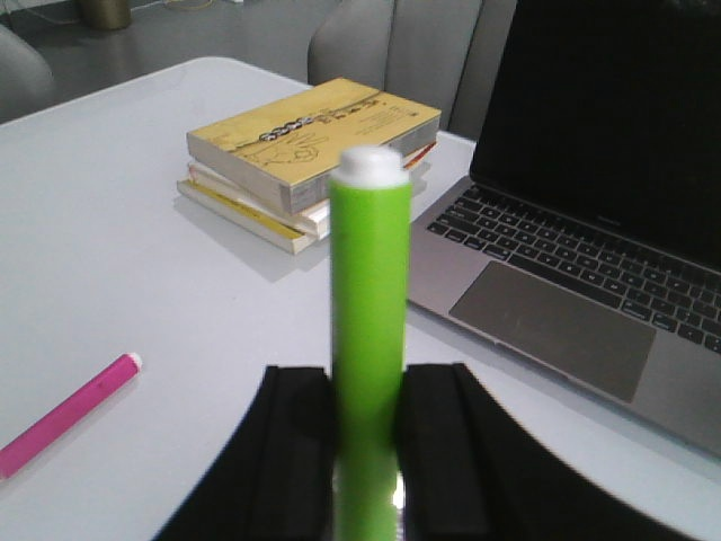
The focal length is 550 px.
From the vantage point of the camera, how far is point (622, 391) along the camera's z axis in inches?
14.92

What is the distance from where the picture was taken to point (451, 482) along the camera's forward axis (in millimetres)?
84

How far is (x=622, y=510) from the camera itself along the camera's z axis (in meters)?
0.072

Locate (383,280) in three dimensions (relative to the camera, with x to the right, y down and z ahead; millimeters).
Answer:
(5, 4, 95)

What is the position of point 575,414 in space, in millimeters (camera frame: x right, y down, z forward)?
(146, 105, 374)

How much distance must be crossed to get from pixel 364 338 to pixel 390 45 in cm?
93.9

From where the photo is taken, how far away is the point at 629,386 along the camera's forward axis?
15.11 inches

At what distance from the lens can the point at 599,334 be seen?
0.421 m

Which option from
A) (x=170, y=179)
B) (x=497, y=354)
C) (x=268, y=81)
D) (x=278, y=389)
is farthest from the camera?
(x=268, y=81)

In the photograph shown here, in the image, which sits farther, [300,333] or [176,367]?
[300,333]

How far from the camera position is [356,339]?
0.326 ft

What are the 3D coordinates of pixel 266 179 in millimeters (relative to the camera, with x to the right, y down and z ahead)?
(-77, -66, 469)

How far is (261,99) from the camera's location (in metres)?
0.742

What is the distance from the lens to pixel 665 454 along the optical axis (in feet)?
1.162

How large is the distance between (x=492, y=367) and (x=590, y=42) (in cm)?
30.3

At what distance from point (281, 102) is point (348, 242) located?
52.8cm

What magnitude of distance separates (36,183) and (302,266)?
0.952 feet

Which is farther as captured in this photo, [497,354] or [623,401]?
[497,354]

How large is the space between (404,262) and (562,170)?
1.613 feet

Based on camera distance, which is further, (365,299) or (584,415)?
(584,415)

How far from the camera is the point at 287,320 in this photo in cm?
42.6

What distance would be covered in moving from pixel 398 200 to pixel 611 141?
48.7 cm

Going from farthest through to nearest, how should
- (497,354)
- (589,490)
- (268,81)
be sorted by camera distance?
(268,81), (497,354), (589,490)
